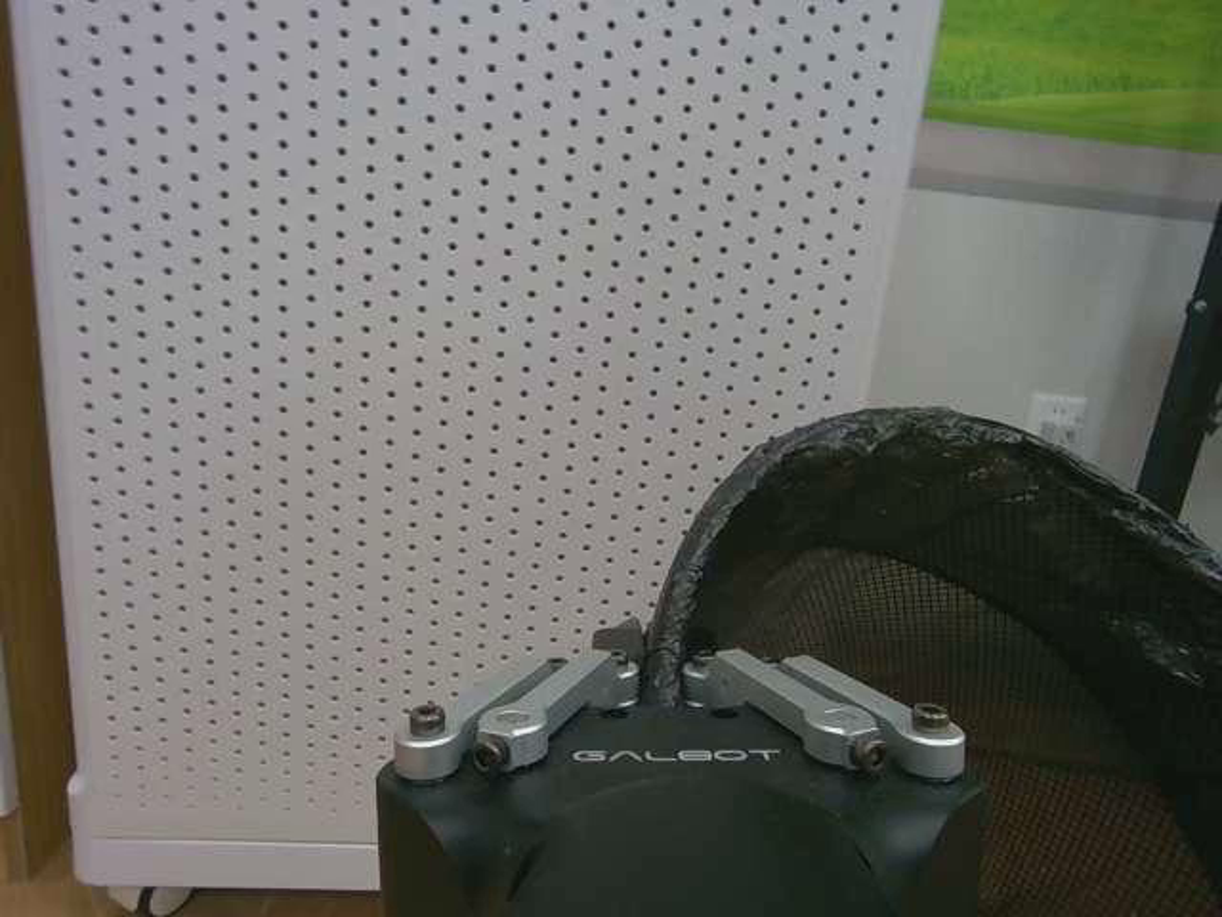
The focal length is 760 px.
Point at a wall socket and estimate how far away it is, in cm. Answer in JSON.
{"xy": [1054, 415], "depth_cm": 109.5}
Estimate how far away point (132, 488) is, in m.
0.490
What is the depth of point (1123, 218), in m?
1.036
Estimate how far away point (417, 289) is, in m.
0.475
